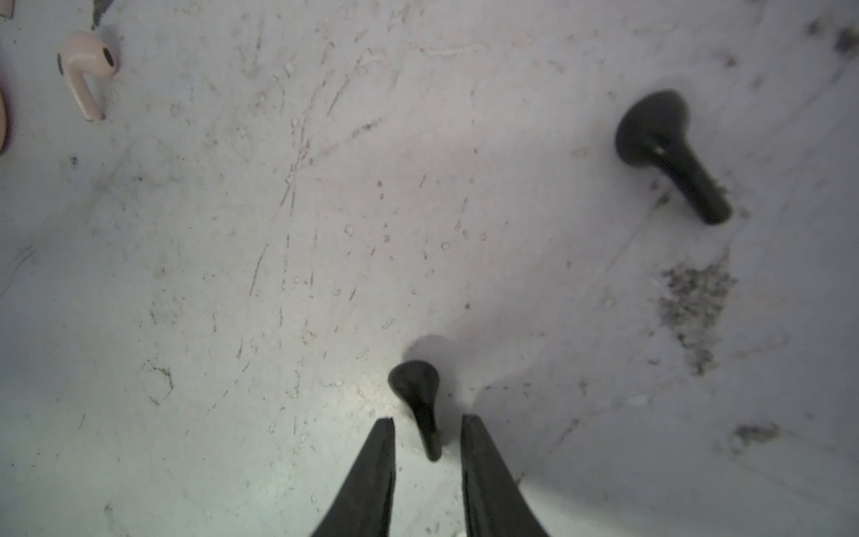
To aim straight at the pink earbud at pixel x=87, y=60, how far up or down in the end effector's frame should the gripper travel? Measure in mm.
102 millimeters up
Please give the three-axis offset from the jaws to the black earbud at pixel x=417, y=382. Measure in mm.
3 millimeters to the left / 12 millimeters up / 8 millimeters forward
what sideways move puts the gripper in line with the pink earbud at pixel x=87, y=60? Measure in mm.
142 millimeters to the left
